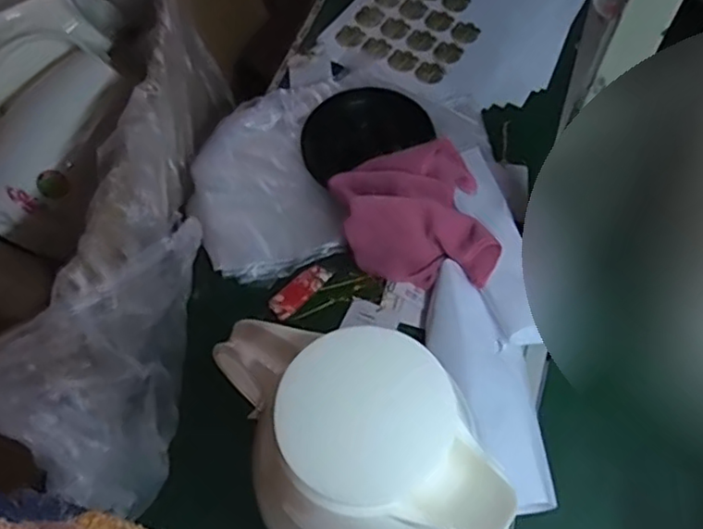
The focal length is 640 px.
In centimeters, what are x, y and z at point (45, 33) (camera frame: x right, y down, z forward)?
(-35.2, -26.6, 75.9)

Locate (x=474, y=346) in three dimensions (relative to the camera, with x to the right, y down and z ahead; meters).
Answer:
(0.108, 0.071, 0.554)

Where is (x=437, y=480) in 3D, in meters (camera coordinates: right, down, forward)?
(0.041, 0.104, 0.306)

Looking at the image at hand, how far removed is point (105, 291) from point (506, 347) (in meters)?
0.339

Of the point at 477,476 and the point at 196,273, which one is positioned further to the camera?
the point at 196,273

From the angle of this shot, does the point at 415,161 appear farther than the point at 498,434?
Yes

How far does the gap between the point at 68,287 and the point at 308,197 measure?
0.253 metres

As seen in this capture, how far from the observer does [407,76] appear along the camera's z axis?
2.494ft

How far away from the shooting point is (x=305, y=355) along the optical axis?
0.331m

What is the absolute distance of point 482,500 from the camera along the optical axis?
30.3cm

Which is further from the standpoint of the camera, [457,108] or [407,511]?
[457,108]

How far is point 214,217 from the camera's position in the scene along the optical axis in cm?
64.7

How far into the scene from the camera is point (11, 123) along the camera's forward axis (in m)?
0.747

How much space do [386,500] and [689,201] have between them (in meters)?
0.540

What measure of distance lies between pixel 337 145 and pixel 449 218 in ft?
0.574

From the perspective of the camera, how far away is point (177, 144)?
67.8cm

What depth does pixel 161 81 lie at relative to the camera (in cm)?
66.2

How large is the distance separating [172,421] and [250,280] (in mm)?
156

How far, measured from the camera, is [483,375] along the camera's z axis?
0.536 meters

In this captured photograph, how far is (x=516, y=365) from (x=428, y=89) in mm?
357

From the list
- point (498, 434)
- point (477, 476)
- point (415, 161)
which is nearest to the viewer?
point (477, 476)

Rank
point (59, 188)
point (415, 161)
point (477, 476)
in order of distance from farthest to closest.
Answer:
point (59, 188) > point (415, 161) > point (477, 476)

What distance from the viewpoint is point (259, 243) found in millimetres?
644
